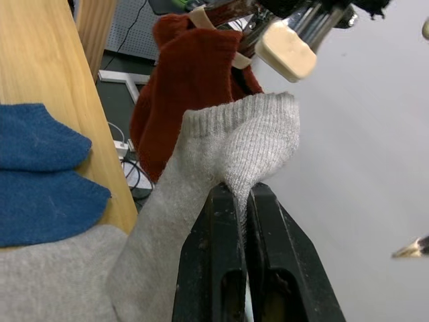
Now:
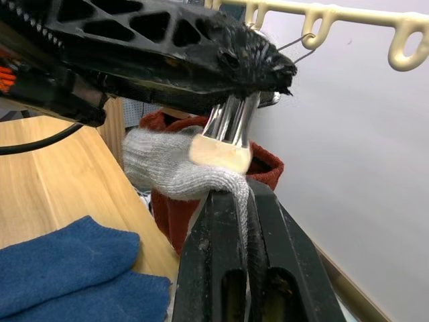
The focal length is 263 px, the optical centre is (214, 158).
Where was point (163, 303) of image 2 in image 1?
[98, 210]
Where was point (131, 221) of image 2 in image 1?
[86, 127]
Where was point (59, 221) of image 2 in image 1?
[5, 97]
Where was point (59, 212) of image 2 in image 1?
[8, 88]
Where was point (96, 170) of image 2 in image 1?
[63, 64]
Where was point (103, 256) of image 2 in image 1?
[48, 147]
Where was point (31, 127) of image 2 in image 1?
out of view
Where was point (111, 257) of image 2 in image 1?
[56, 151]
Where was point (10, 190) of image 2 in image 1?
out of view
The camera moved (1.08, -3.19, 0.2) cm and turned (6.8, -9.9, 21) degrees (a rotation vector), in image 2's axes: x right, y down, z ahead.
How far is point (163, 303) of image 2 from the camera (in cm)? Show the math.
Match in image 1: (98, 210)
Lens distortion: small
With the camera's turn undone = (98, 210) rotated by (-6.8, 9.9, -21) degrees = (176, 269)
Disparity in y = 269 - 303 = -34 px
Pixels from centre = 269 - 158 = 111 px
Depth = (focal length * move down - pixels from centre * move ahead) / disparity = (263 * (-3.19) - 111 * 0.2) / (-34) = (-838.97 - 22.2) / (-34) = -861.17 / (-34) = 25.3 cm
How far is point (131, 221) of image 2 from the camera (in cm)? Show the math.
Match in image 1: (86, 127)
Lens distortion: small
With the camera's turn undone = (86, 127) rotated by (-6.8, 9.9, -21) degrees = (140, 196)
Disparity in y = 196 - 221 = -25 px
Pixels from centre = 196 - 158 = 38 px
Depth = (focal length * move down - pixels from centre * move ahead) / disparity = (263 * (-3.19) - 38 * 0.2) / (-25) = (-838.97 - 7.6) / (-25) = -846.57 / (-25) = 33.9 cm
